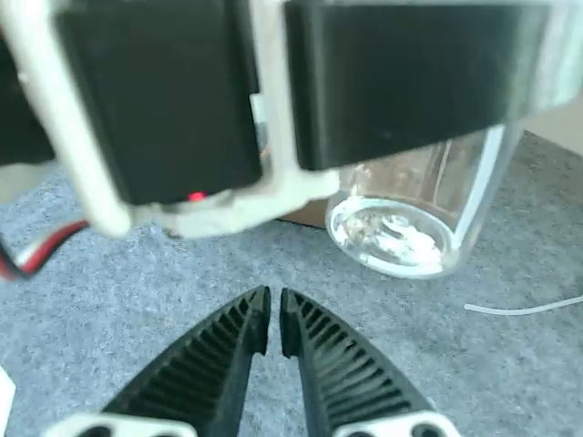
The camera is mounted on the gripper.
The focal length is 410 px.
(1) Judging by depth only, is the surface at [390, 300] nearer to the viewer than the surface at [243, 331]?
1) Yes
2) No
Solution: 2)
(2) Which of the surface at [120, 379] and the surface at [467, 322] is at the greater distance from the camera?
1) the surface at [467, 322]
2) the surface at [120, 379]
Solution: 1)
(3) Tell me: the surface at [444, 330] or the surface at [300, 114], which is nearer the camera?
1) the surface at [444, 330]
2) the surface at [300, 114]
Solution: 2)
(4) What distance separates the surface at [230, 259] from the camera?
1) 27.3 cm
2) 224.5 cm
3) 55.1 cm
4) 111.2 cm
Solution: 1)
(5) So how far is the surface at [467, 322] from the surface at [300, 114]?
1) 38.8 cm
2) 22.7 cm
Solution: 2)
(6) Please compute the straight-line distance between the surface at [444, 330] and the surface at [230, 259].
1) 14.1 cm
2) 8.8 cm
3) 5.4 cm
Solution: 1)
